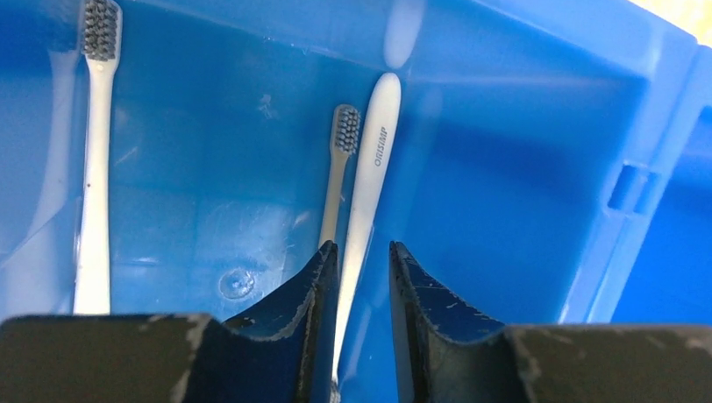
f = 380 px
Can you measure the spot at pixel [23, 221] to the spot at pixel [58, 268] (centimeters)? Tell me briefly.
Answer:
It comes to 2.1 cm.
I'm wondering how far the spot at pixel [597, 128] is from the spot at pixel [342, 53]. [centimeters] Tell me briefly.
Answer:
Straight line: 10.7 cm.
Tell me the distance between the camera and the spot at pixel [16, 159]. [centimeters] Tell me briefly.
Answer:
I'd say 13.2 cm.
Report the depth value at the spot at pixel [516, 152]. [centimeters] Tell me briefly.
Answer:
Close to 11.5 cm.
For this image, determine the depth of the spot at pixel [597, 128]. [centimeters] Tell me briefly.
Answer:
Approximately 9.1 cm.
